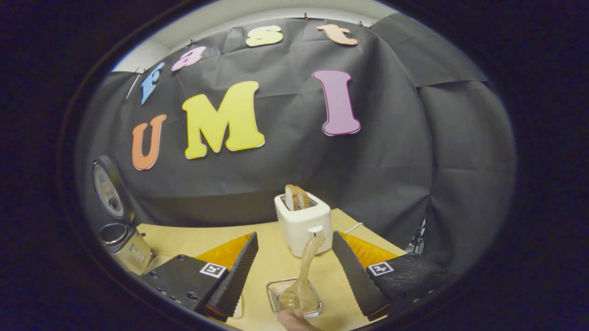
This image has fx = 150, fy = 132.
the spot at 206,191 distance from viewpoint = 0.54 meters
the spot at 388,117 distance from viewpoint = 0.48 meters
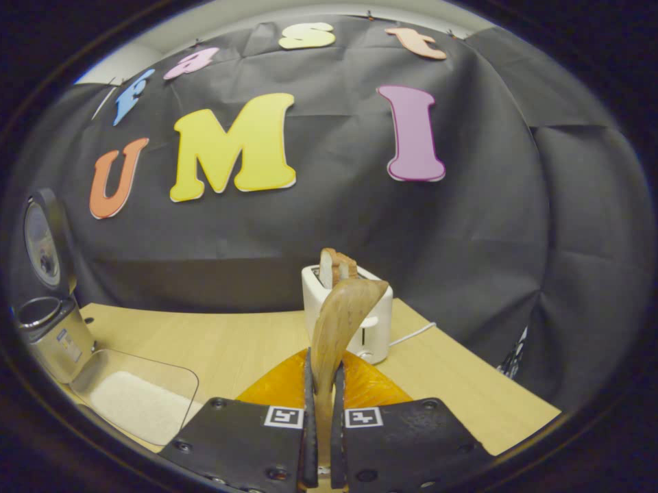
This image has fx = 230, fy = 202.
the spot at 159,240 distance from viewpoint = 0.49 meters
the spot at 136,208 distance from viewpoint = 0.48 meters
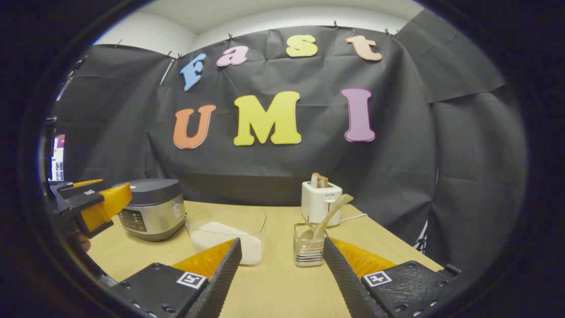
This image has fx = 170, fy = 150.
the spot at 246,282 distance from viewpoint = 0.24 meters
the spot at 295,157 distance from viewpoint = 0.79 meters
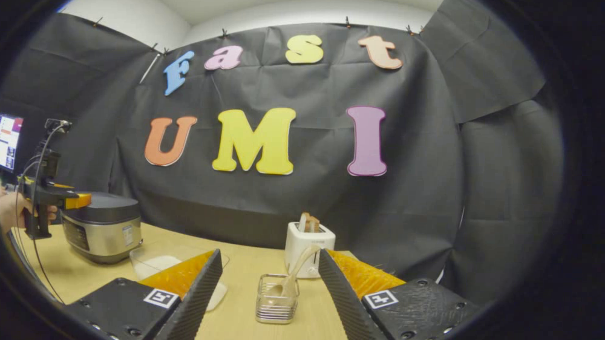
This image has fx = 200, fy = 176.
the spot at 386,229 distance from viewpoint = 0.71 meters
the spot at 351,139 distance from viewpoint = 0.74 meters
